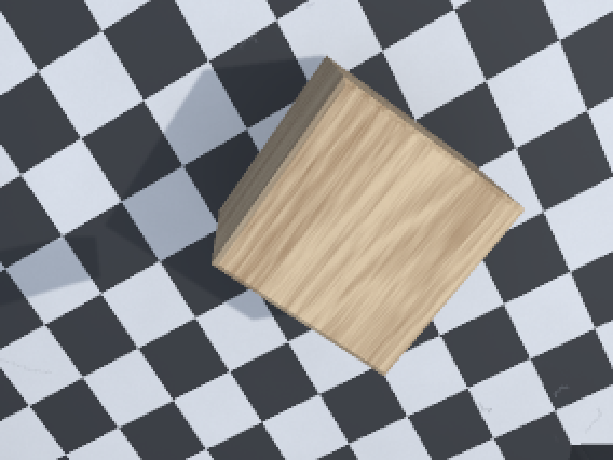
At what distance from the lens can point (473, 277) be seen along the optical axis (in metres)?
0.23

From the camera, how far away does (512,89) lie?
0.709 ft

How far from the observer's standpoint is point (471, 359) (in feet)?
0.78

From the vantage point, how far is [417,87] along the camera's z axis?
0.21 metres

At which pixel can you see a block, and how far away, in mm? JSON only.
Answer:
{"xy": [359, 219], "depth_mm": 174}

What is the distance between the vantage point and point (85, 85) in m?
0.21
